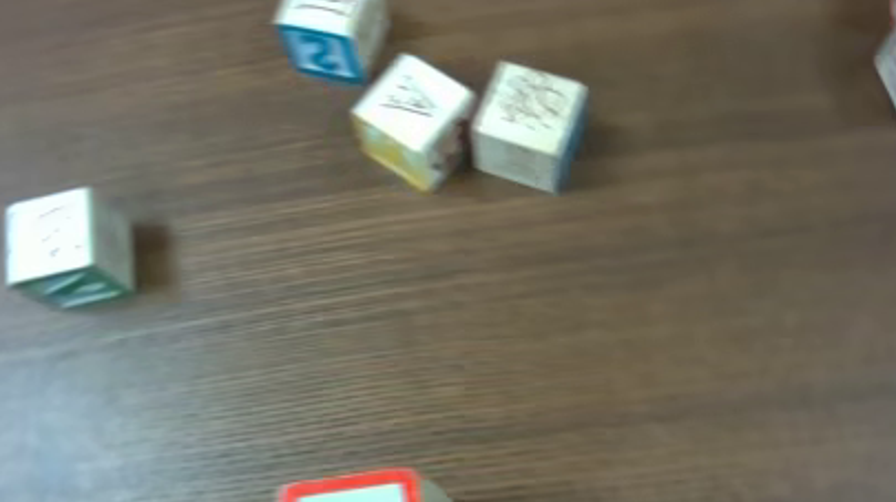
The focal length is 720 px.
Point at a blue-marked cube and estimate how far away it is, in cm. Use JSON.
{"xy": [335, 23], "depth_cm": 26.3}
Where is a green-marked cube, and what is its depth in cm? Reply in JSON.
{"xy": [69, 235], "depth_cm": 24.3}
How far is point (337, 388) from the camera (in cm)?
25.1
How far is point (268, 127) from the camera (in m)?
0.287
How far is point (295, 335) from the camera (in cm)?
25.9
